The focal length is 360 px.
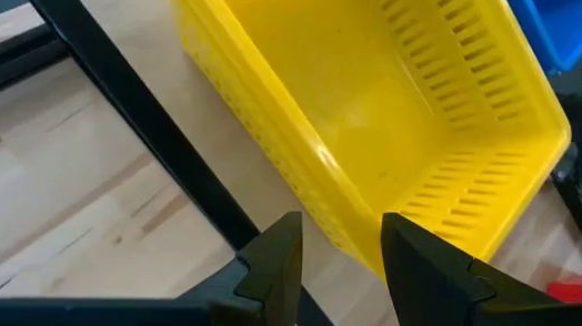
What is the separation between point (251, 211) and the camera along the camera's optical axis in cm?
17.1

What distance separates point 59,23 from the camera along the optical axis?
0.121 meters

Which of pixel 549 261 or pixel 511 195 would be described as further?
pixel 549 261

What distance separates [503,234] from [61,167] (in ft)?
0.939

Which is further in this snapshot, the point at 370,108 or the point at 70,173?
the point at 70,173

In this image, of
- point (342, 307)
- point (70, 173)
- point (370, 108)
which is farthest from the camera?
point (342, 307)

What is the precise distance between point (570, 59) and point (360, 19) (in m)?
0.105

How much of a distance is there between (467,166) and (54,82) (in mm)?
288

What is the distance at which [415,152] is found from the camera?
0.198m

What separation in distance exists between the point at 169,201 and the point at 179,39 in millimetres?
166

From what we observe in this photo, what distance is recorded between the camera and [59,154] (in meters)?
0.272

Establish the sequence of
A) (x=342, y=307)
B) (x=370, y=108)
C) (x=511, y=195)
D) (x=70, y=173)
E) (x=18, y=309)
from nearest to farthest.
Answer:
1. (x=18, y=309)
2. (x=511, y=195)
3. (x=370, y=108)
4. (x=70, y=173)
5. (x=342, y=307)

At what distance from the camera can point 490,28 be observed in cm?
15.3

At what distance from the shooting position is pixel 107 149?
0.285 m

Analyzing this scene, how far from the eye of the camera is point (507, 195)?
145 millimetres

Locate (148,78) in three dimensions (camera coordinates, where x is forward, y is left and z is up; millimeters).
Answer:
(160, 61, 37)

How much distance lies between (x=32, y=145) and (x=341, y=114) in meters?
0.225

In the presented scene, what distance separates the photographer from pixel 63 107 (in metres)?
0.277

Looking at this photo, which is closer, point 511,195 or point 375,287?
point 511,195

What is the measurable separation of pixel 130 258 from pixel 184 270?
0.137 ft

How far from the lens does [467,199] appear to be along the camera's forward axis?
0.158 meters

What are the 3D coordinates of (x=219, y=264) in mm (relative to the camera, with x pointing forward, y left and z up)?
(307, 60, -86)

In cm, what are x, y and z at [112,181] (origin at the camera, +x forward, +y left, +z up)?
(28.3, 13.6, -1.4)
